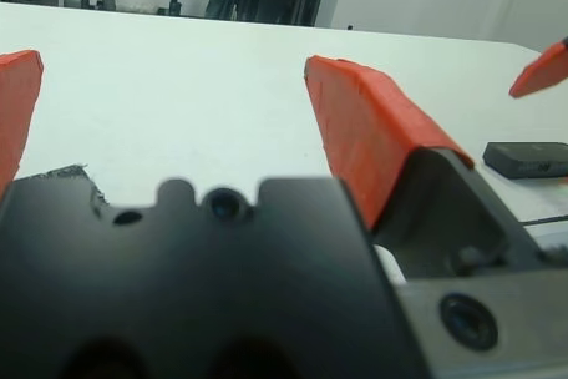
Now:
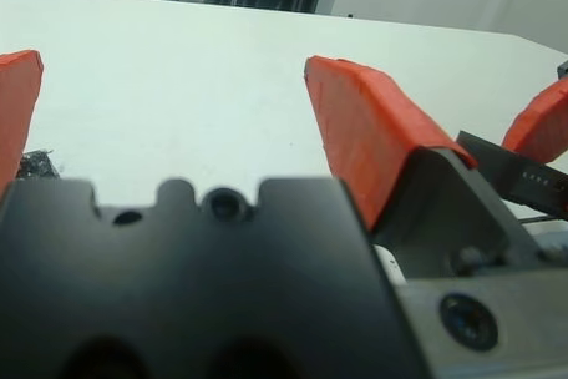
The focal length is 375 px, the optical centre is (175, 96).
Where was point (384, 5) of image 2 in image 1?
[383, 16]
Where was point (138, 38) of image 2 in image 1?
[142, 50]
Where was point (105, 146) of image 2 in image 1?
[111, 155]
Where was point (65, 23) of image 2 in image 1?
[69, 37]
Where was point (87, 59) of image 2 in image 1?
[92, 71]
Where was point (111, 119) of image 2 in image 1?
[117, 128]
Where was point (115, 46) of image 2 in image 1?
[119, 59]
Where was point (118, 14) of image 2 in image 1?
[121, 28]
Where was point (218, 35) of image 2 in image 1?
[220, 47]
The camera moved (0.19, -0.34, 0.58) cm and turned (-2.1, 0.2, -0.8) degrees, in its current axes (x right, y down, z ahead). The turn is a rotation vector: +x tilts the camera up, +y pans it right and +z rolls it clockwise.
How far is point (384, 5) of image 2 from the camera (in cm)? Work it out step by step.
In image 1: (383, 16)
Lens distortion: small
Corrected for the turn = (383, 16) rotated by (2.1, -0.2, 0.8) degrees = (384, 5)
Disparity in x = 384 - 384 = 0 px, too small to triangulate
Depth ≈ 213.5 cm
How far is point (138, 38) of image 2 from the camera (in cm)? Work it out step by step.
In image 1: (142, 50)
Lens distortion: small
Corrected for the turn = (142, 50) rotated by (2.1, -0.2, 0.8) degrees = (141, 35)
Disparity in x = 141 - 138 = 3 px, too small to triangulate
Depth ≈ 44.3 cm
